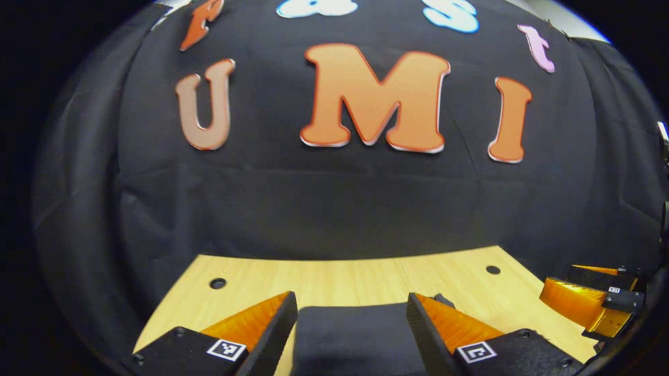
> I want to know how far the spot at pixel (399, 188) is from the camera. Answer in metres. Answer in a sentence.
From where the picture was taken, the spot at pixel (399, 188) is about 0.533 m away.
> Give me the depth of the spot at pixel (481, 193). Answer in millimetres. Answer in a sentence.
The estimated depth of the spot at pixel (481, 193) from the camera is 518 mm.
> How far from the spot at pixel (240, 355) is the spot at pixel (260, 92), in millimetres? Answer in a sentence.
The spot at pixel (240, 355) lies at a distance from the spot at pixel (260, 92) of about 558 mm.
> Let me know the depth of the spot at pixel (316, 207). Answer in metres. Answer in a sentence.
The spot at pixel (316, 207) has a depth from the camera of 0.563 m.
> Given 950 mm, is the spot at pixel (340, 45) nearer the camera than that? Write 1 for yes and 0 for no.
1
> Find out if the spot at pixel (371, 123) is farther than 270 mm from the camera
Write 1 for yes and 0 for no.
1
